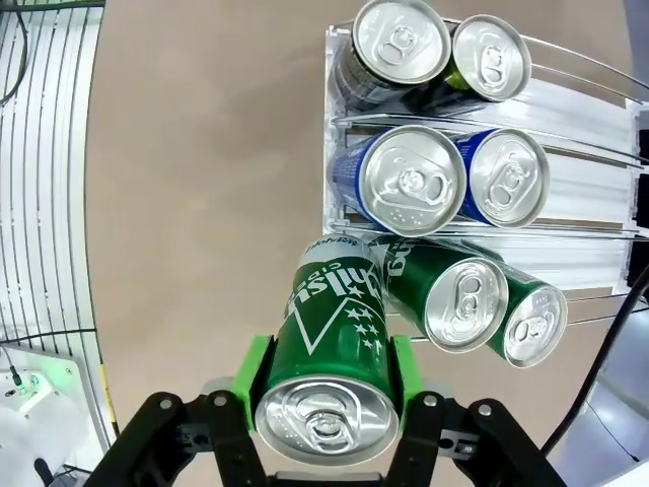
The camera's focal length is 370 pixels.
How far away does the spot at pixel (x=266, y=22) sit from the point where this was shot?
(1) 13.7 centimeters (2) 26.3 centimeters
(2)
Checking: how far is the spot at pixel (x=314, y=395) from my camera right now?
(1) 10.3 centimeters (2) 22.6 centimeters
(1)
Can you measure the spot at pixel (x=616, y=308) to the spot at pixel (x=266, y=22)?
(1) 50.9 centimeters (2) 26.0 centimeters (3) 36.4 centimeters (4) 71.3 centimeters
(1)
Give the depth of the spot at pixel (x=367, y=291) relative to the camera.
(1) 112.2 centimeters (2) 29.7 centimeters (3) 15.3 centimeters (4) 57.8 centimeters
(3)
